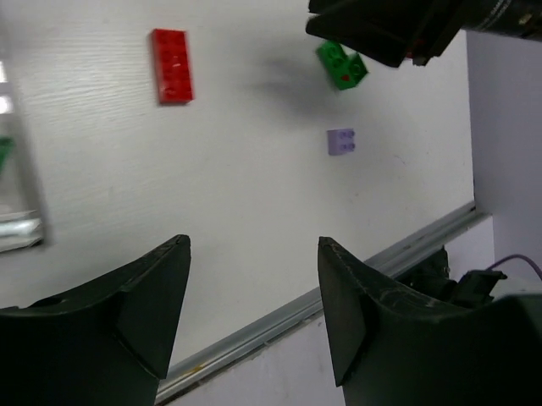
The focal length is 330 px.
Where's the green lego located at (347,71) relative to the claw, left or right?
right

How much reach is still needed along the approach axis to get level with the green lego located at (347,71) in centimetres?
31.0 cm

Am I, at my fingertips, closer than 50 cm to the red lego located at (170,46)?
yes

